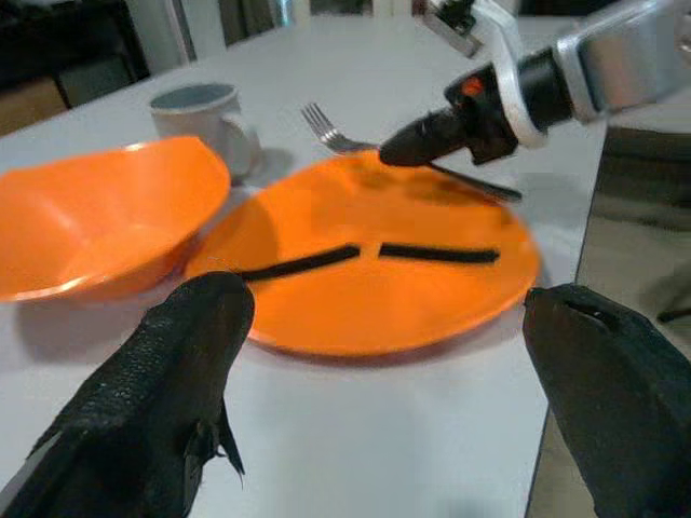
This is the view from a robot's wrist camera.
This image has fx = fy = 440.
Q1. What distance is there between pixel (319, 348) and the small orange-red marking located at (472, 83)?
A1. That's roughly 180mm.

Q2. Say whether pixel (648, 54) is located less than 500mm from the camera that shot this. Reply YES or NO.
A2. YES

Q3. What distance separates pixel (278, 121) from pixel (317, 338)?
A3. Looks like 349mm.

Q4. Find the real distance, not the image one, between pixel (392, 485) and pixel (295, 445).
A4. Estimated: 48mm.

